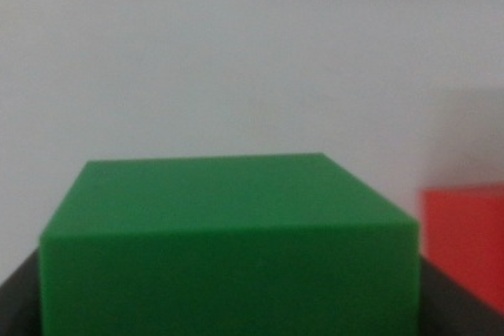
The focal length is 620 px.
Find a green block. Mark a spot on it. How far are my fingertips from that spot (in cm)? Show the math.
Where the fingertips would meet: pixel (228, 275), depth: about 11.9 cm
Green block: pixel (232, 262), depth: about 8.8 cm
Ahead = object depth - fingertip depth = 8.8 - 11.9 = -3.1 cm
Right of the fingertips: about -0.1 cm
Down from the fingertips: about -0.9 cm
Straight-line distance = sqrt(ahead^2 + right^2 + down^2) = sqrt((-3.1)^2 + (-0.1)^2 + (-0.9)^2) = 3.2 cm
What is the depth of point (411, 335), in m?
0.09
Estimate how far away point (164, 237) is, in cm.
8.7
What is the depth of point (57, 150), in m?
0.26
